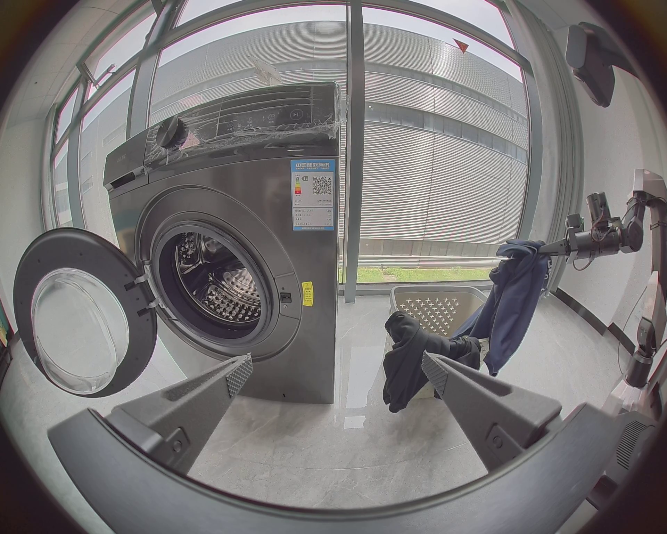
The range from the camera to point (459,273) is 127.0 cm.
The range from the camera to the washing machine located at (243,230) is 29.3 cm.
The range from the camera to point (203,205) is 27.3 cm.
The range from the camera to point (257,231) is 29.1 cm.
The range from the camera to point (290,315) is 36.4 cm.
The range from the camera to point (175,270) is 39.8 cm.
